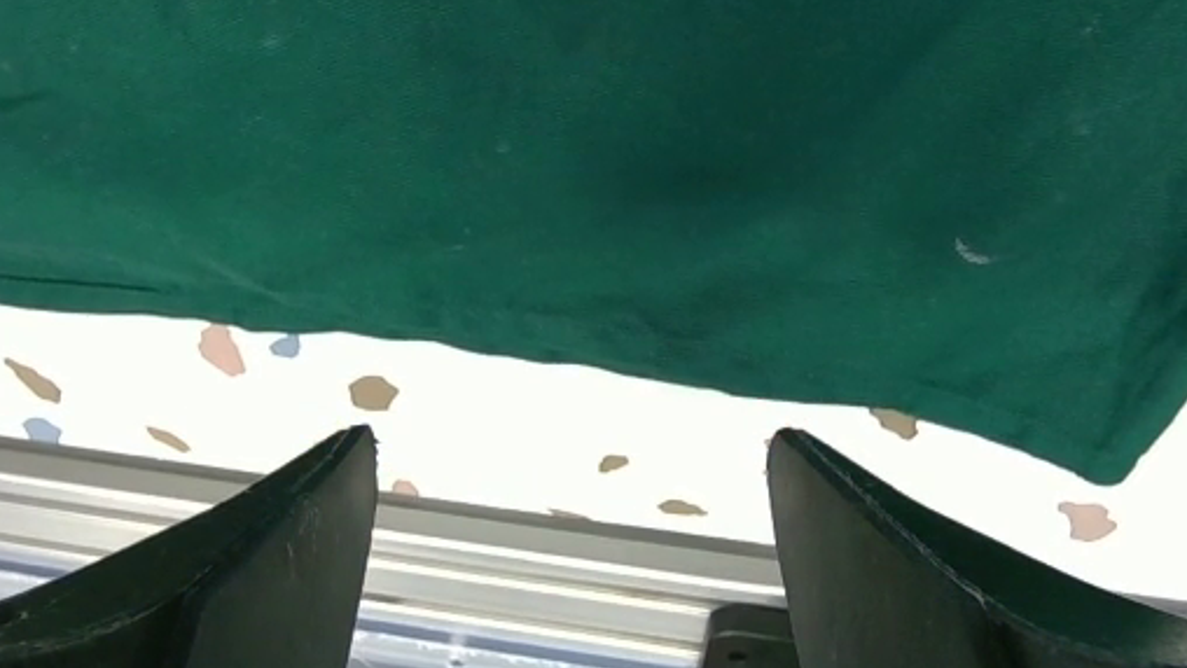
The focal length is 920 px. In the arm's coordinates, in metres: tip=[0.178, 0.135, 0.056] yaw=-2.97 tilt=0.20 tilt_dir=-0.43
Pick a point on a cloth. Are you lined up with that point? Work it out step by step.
Cloth: pixel (837, 82)
Spot straight below the gripper: (611, 267)
Gap right in the image ≈ 0.036 m
Gap up in the image ≈ 0.043 m
Image right, in the arm's axes = (cos(yaw), sin(yaw)) = (cos(-2.97), sin(-2.97)) = (-0.985, -0.171)
Image up, in the arm's axes = (-sin(yaw), cos(yaw)) = (0.171, -0.985)
Move = gap right * image right + gap up * image up = 0.036 * (-0.985, -0.171) + 0.043 * (0.171, -0.985) = (-0.028, -0.049) m
New position = tip + move = (0.178, 0.135) + (-0.028, -0.049) = (0.150, 0.086) m
Length of the move = sqrt((-0.028)^2 + (-0.049)^2) = 0.056 m
Lined up (within 0.02 m)? 0.056 >= 0.02, so no
